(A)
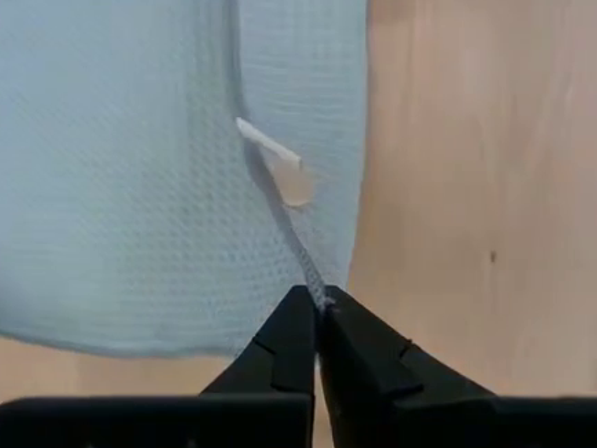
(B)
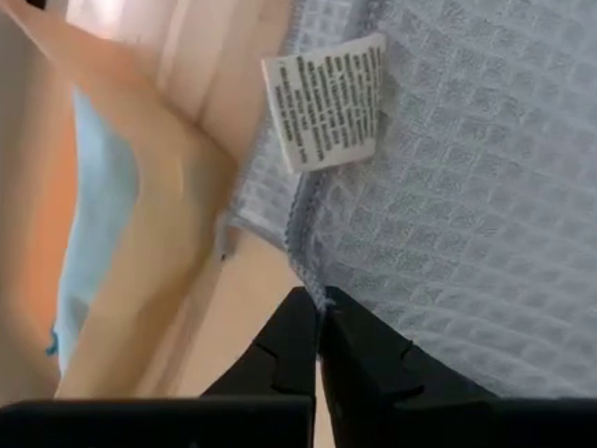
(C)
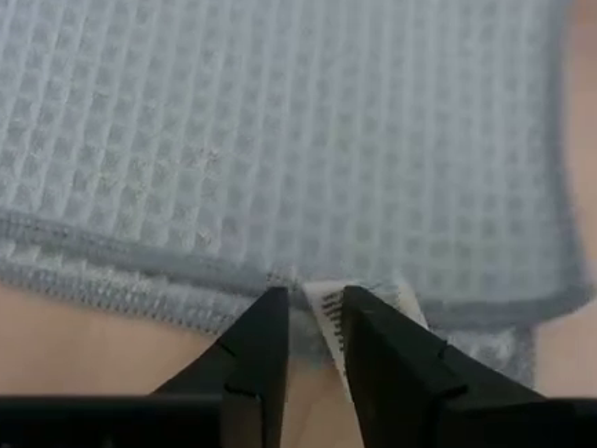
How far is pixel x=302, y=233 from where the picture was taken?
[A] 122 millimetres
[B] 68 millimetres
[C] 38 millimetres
A
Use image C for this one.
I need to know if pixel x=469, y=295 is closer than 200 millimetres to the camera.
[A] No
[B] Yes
B
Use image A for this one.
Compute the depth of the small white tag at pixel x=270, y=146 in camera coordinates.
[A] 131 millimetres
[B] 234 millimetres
B
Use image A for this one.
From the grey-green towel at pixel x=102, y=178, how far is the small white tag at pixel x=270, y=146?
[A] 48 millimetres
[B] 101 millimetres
B
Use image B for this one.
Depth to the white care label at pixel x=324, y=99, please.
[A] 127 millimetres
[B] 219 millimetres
A
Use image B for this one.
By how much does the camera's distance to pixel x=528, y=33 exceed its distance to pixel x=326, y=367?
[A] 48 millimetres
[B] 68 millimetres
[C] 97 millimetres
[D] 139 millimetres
A
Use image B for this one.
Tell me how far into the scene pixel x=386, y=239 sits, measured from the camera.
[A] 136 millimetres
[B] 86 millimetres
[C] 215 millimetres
A
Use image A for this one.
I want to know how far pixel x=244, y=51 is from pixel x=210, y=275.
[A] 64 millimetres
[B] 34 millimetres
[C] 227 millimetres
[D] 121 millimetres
D
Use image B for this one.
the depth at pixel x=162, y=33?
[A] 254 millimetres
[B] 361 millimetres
A
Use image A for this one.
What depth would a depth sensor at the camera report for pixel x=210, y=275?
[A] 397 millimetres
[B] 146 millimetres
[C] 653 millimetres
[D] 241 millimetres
D
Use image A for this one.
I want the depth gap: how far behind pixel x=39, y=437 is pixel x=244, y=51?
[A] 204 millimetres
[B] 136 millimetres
A
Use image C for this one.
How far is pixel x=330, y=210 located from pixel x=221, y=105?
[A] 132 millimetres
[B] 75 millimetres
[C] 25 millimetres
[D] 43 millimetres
D
